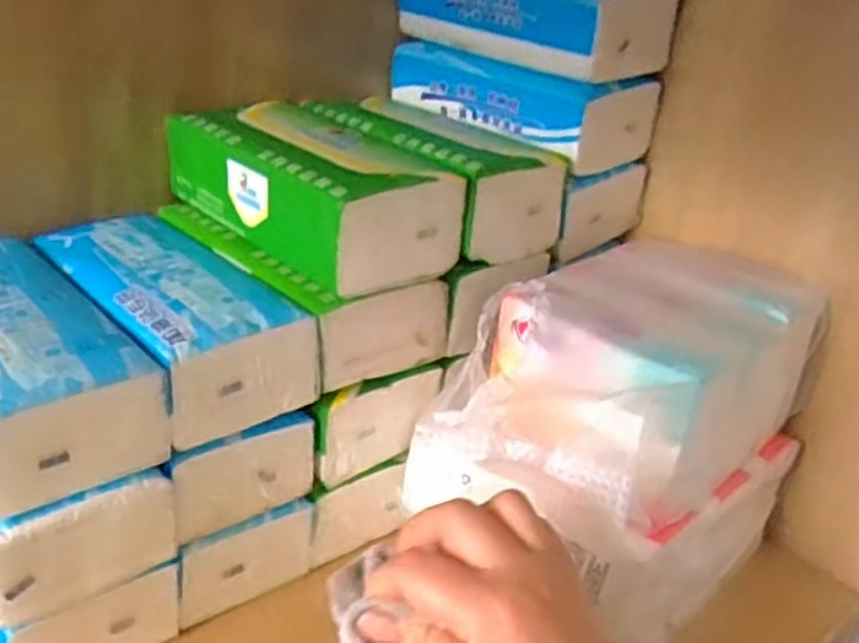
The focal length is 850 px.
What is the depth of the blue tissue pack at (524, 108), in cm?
60.0
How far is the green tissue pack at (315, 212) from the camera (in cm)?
49.8
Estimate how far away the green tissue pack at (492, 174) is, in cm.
54.7
